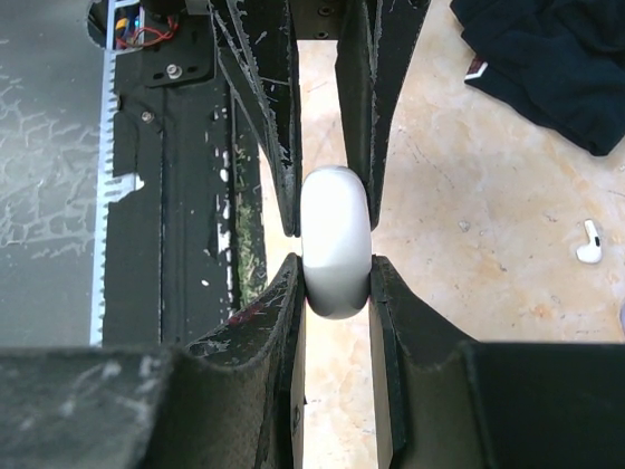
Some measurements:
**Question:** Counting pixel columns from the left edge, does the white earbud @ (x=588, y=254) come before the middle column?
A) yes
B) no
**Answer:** B) no

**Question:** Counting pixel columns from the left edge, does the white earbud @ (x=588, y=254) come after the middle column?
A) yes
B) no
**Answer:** A) yes

